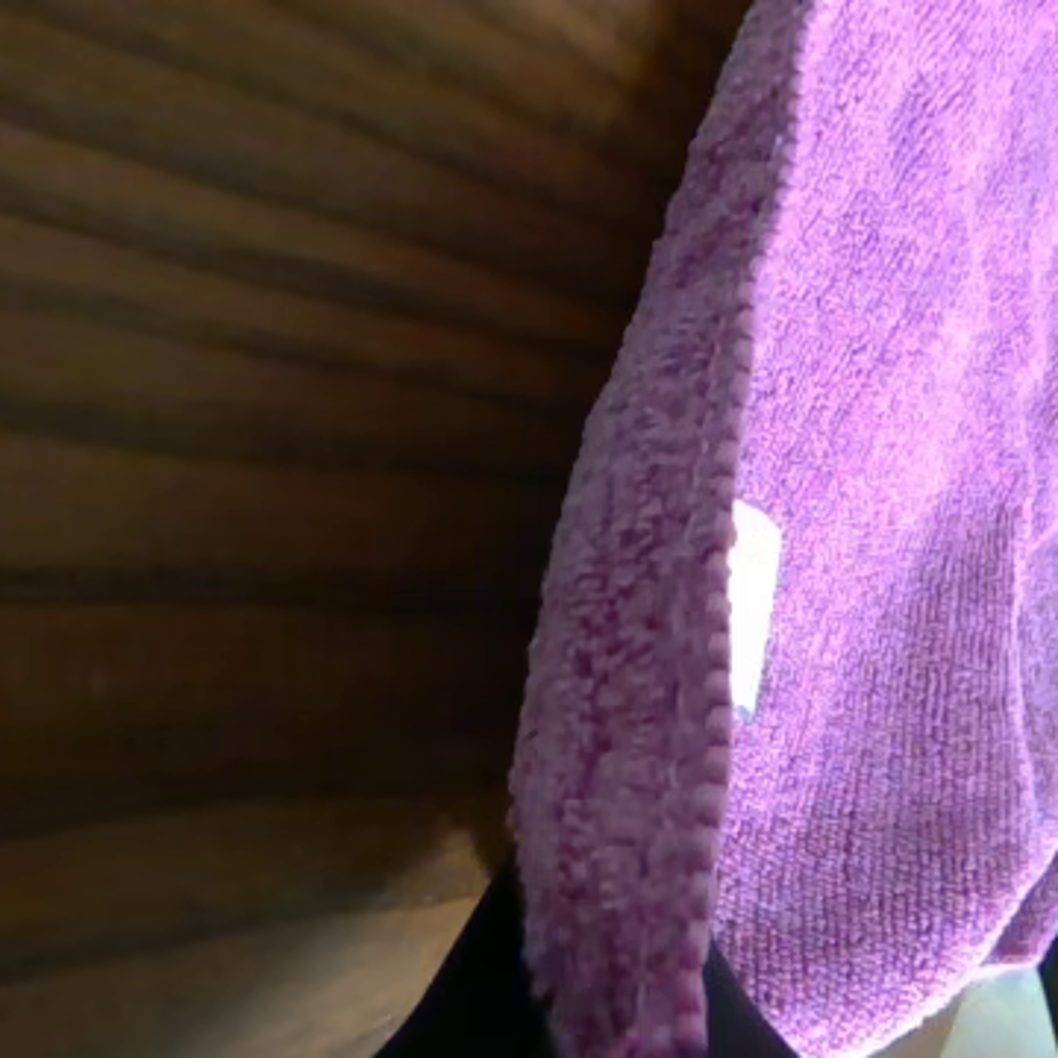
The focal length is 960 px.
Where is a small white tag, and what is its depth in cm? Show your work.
Pixel: (759, 539)
Opposite edges: (743, 715), (758, 513)
Span in the image = √((758 - 743)² + (715 - 513)²) = 203 px
Actual span ≈ 2.8 cm
Distance from the camera = focal length × actual span / span in the image = 960 × 2.8 / 203 = 13.2 cm
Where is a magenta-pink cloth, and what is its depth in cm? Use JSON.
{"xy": [956, 365], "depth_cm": 16.8}
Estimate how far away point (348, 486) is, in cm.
8.5
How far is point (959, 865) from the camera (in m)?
0.155
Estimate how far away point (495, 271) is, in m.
0.093
